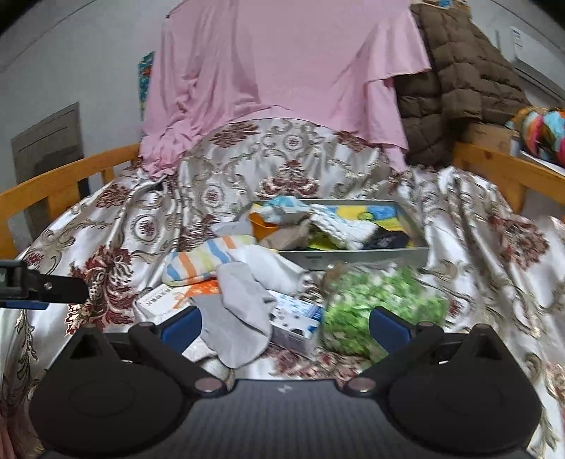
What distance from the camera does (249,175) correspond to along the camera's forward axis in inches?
25.81

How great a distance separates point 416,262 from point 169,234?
42.8cm

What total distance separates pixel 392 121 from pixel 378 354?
74.8 centimetres

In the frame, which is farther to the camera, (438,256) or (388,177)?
(388,177)

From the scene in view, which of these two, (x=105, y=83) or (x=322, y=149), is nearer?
(x=322, y=149)

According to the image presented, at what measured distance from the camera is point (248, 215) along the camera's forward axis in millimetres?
485

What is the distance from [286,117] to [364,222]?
20.27 inches

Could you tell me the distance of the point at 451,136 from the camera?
2.118 ft

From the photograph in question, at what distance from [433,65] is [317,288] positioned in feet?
2.65

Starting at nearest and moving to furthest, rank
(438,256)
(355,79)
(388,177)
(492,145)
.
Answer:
(438,256) → (492,145) → (388,177) → (355,79)

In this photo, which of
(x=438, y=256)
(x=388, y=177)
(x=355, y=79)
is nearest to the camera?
(x=438, y=256)

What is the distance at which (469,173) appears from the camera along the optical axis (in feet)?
1.64

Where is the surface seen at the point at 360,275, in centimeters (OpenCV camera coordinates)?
(9.1, 3.6, 31.2)

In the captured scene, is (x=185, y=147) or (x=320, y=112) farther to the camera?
(x=320, y=112)

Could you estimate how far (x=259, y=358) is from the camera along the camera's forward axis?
257mm

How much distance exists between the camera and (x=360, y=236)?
16.65 inches

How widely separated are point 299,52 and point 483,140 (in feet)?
2.68

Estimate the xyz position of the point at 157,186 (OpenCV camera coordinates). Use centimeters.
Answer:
(-34.4, -15.8, 63.0)

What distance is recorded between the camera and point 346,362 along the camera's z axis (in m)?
0.25

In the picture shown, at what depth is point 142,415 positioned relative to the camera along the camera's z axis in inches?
1.58

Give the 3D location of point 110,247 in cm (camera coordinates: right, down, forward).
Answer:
(-25.9, 0.3, 32.4)

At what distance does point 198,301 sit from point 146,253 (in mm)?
207

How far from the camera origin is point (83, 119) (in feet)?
3.46
